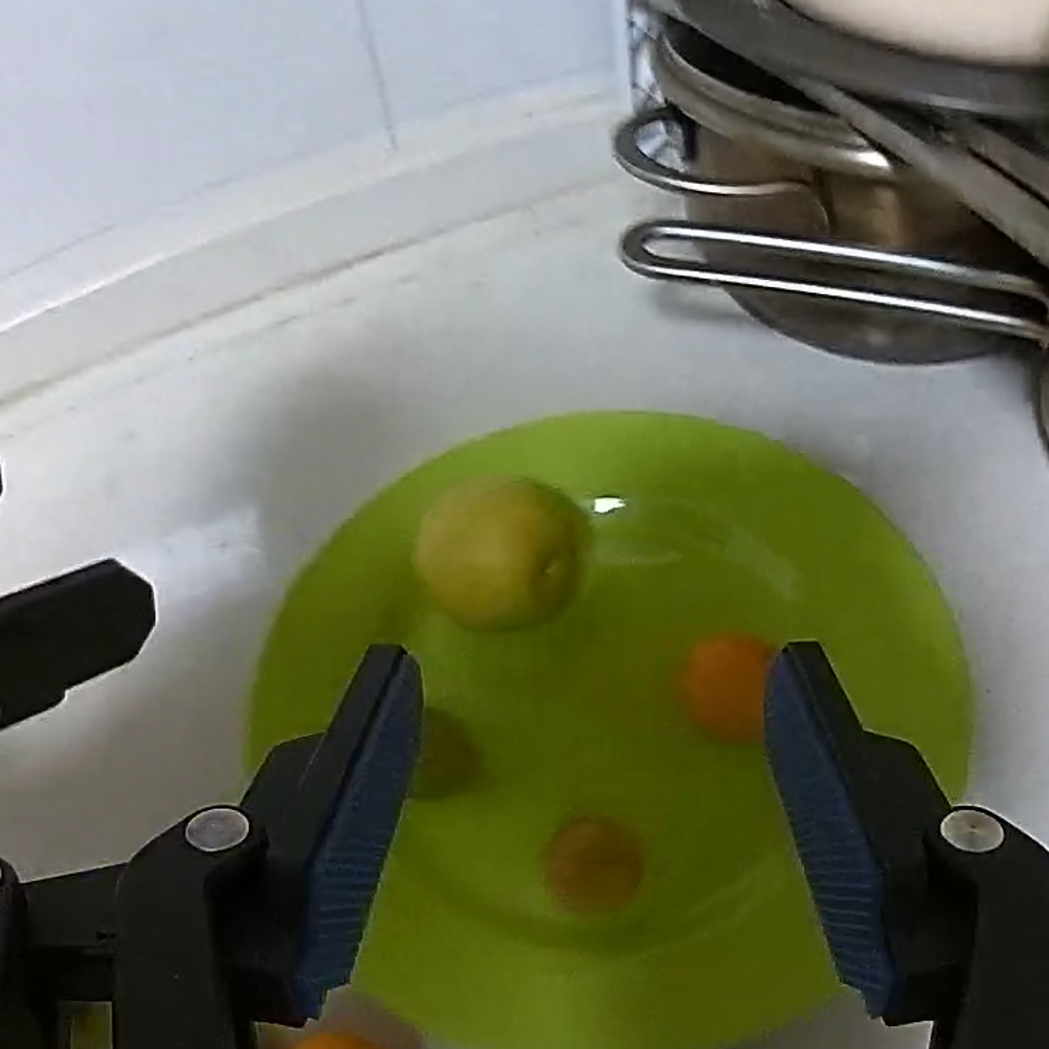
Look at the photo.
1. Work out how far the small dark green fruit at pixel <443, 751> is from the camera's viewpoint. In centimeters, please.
25 centimeters.
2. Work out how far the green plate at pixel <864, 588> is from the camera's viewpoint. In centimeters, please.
27 centimeters.
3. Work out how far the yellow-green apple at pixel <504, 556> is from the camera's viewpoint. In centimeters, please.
26 centimeters.
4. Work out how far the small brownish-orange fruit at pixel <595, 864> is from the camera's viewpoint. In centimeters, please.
21 centimeters.
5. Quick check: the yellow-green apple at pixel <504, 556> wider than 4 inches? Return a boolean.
False
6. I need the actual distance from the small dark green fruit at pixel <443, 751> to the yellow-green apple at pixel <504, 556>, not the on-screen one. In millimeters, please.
63 millimeters.
